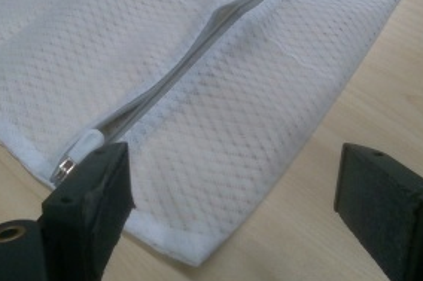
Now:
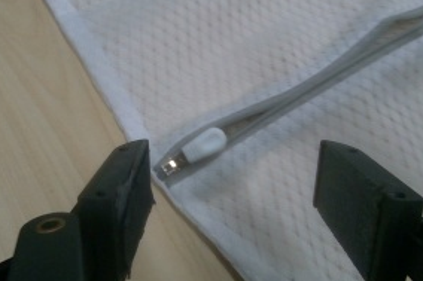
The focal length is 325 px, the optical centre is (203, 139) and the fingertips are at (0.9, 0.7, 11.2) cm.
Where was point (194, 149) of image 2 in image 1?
[77, 152]
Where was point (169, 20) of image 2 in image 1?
[38, 57]
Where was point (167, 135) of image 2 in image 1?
[58, 151]
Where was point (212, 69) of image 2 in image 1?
[87, 87]
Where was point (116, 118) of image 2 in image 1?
[9, 150]
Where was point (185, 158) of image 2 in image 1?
[72, 162]
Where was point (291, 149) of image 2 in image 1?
[166, 130]
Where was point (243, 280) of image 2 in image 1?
[146, 244]
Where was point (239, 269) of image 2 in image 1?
[140, 237]
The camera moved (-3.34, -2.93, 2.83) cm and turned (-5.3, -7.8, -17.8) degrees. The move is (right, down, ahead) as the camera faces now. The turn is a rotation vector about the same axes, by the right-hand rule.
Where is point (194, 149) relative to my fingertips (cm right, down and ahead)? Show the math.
Match in image 1: (77, 152)
Lens distortion: small
Corrected for the turn = (77, 152) rotated by (5.3, 7.8, 17.8) degrees = (131, 91)
Parallax in x = 131 − 194 = -63 px
Pixels from centre = 131 − 203 = -72 px
Depth = (focal length × move right − pixels from centre × move ahead) ÷ parallax = (325 × (-3.34) − (-72) × 2.83) ÷ (-63) = (-1085.5 − (-203.76)) ÷ (-63) = -881.74 ÷ (-63) = 14.0 cm
Right of the camera = (x − centre x) × depth ÷ focal length = (194 − 203) × 14.0 ÷ 325 = -0.4 cm
Down from the camera = (y − centre y) × depth ÷ focal length = (149 − 139) × 14.0 ÷ 325 = 0.4 cm
Offset = (right, down, depth) − fingertips = (-0.4, 0.4, 14.0) − (0.9, 0.7, 11.2) = (-1.3, -0.3, 2.8) cm
If I closed now, would that point be between the fingertips? no
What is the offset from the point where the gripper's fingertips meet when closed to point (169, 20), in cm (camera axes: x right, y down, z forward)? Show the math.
Match in image 1: (38, 57)
Lens distortion: small
Corrected for the turn = (38, 57) rotated by (5.3, 7.8, 17.8) degrees = (121, -10)
Parallax in x = 121 − 169 = -48 px
Pixels from centre = 121 − 203 = -82 px
Depth = (focal length × move right − pixels from centre × move ahead) ÷ parallax = (325 × (-3.34) − (-82) × 2.83) ÷ (-48) = (-1085.5 − (-232.06)) ÷ (-48) = -853.44 ÷ (-48) = 17.8 cm
Right of the camera = (x − centre x) × depth ÷ focal length = (169 − 203) × 17.8 ÷ 325 = -1.9 cm
Down from the camera = (y − centre y) × depth ÷ focal length = (20 − 139) × 17.8 ÷ 325 = -6.5 cm
Offset = (right, down, depth) − fingertips = (-1.9, -6.5, 17.8) − (0.9, 0.7, 11.2) = (-2.8, -7.2, 6.6) cm
If I closed now, would that point be between the fingertips? no
